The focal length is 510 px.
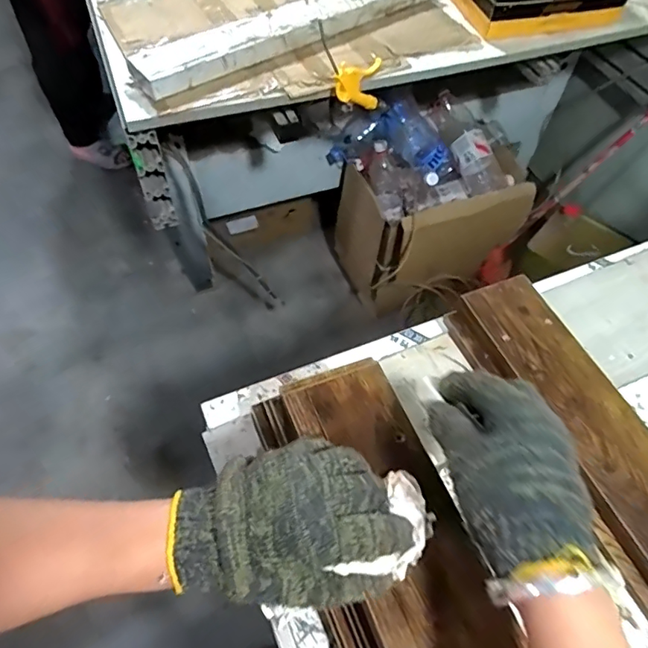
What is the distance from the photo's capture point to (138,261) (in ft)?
6.169

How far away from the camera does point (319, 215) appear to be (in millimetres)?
1787

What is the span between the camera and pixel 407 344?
587 mm

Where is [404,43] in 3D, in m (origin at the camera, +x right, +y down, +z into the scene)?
(0.166, -0.581, 1.048)

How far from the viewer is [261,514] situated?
300mm

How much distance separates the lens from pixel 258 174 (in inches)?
55.67

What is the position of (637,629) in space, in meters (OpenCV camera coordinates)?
(0.264, 0.257, 0.425)

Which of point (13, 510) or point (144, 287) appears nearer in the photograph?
point (13, 510)

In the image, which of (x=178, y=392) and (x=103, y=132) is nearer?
(x=178, y=392)

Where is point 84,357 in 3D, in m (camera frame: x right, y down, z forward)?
(-0.738, 0.105, 1.560)

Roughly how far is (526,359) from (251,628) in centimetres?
96.3

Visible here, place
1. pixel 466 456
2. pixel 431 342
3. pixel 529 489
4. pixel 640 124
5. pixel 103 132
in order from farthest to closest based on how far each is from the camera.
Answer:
pixel 103 132
pixel 640 124
pixel 431 342
pixel 466 456
pixel 529 489

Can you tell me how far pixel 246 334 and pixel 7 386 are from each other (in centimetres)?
76.5

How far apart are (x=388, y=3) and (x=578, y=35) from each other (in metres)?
0.398

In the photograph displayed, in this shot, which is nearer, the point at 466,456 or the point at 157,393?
the point at 466,456

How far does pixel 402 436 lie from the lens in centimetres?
39.3

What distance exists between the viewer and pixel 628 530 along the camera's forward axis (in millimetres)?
444

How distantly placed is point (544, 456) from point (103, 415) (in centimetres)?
145.4

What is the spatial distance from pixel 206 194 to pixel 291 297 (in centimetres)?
48.5

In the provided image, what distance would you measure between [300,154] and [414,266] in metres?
0.459

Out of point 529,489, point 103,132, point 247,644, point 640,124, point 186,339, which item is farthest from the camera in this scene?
point 103,132

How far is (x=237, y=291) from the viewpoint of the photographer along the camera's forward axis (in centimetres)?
174.7

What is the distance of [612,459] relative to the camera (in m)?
0.468
